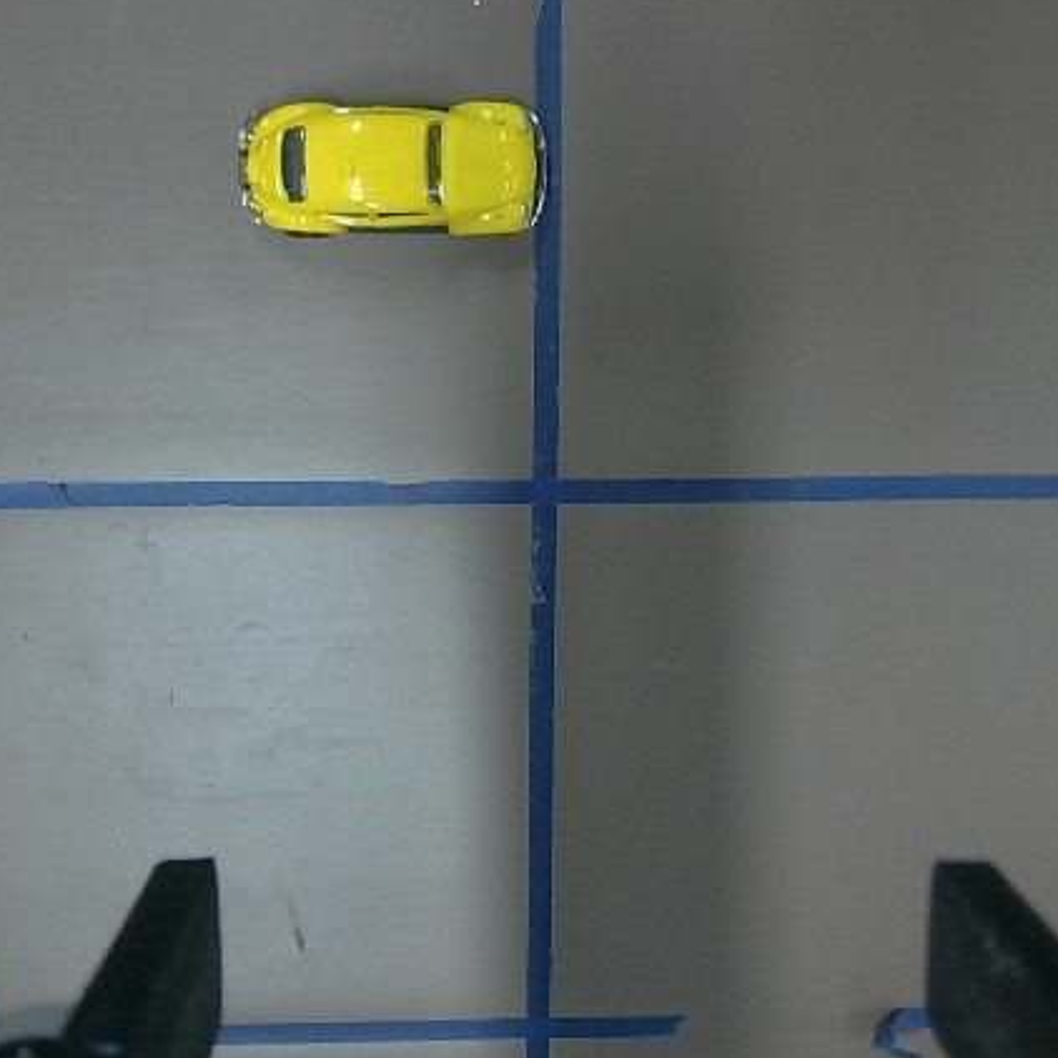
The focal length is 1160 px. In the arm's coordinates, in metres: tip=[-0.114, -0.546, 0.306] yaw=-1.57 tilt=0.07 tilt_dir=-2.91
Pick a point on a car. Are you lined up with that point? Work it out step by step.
Car: pixel (394, 169)
Going straight down, the gripper lands at: (494, 481)
Error right in the picture ≈ -0.036 m
Error up in the picture ≈ 0.120 m
Picture right, in the arm's axes = (cos(yaw), sin(yaw)) = (cos(-1.57), sin(-1.57)) = (0.001, -1.000)
Picture up, in the arm's axes = (-sin(yaw), cos(yaw)) = (1.000, 0.001)
Move = error right × picture right + error up × picture up = -0.036 × (0.001, -1.000) + 0.120 × (1.000, 0.001) = (0.120, 0.036) m
Target = tip + move = (-0.114, -0.546) + (0.120, 0.036) = (0.006, -0.510) m
Length of the move = √(0.120² + 0.036²) = 0.125 m
Lined up (within 0.02 m)? 0.125 ≥ 0.02, so no
